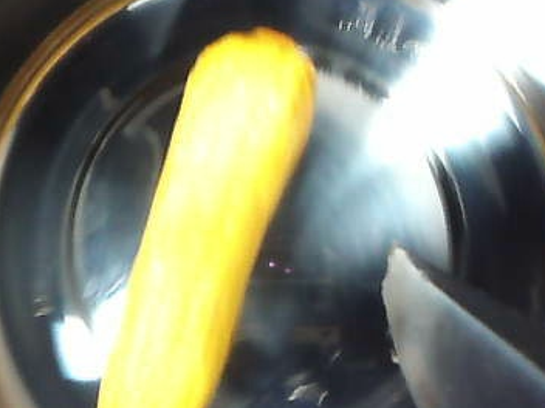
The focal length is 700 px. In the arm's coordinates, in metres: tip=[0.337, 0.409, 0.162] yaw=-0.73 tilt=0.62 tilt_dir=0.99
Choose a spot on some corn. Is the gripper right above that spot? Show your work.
Corn: pixel (209, 255)
Going straight down, the gripper lands at: (202, 275)
Gap right in the picture ≈ 0.002 m
Gap up in the picture ≈ 0.006 m
Picture right, in the arm's axes = (cos(yaw), sin(yaw)) = (cos(-0.73), sin(-0.73)) = (0.745, -0.667)
Picture up, in the arm's axes = (-sin(yaw), cos(yaw)) = (0.667, 0.745)
Move = gap right × picture right + gap up × picture up = 0.002 × (0.745, -0.667) + 0.006 × (0.667, 0.745) = (0.005, 0.003) m
Goal = tip + move = (0.337, 0.409) + (0.005, 0.003) = (0.342, 0.412) m
Distance to move = √(0.005² + 0.003²) = 0.006 m
Lined up (within 0.02 m)? 0.006 < 0.02, so yes
